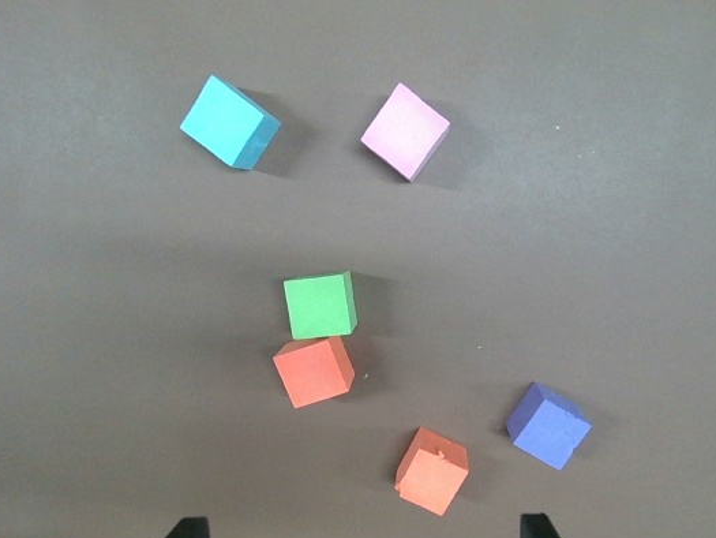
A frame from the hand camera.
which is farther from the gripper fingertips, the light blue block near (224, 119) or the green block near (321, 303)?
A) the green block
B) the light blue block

B

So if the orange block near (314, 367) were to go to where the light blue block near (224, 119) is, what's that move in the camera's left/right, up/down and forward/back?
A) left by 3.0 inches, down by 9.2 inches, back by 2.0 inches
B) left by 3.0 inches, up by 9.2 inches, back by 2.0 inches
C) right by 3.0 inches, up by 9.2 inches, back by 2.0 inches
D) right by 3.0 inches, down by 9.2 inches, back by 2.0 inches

B

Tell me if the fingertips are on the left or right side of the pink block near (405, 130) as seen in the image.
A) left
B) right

A

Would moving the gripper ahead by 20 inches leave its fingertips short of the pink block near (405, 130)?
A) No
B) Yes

A

